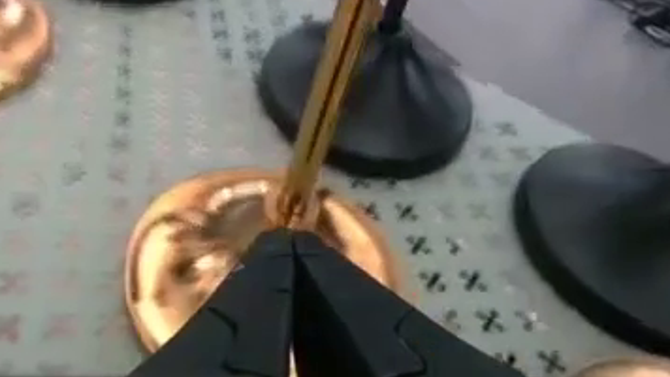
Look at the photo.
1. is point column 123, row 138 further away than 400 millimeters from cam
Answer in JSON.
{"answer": false}
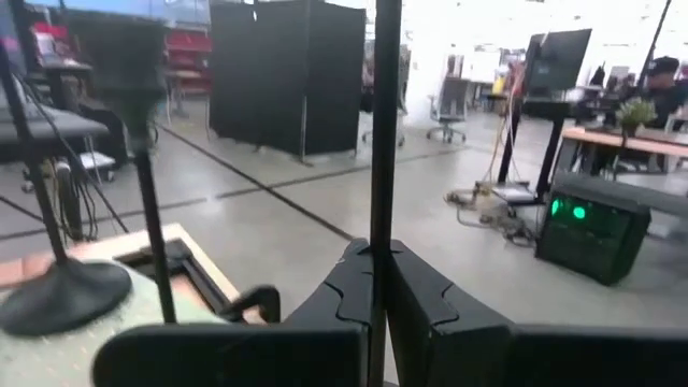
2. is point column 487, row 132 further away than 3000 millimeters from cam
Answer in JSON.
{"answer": true}
